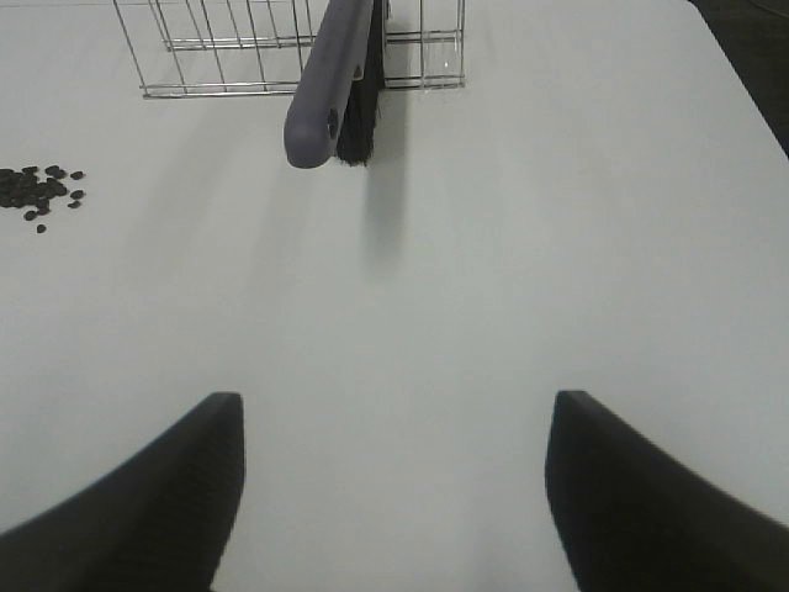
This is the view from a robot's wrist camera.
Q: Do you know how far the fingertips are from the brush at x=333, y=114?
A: roughly 263 millimeters
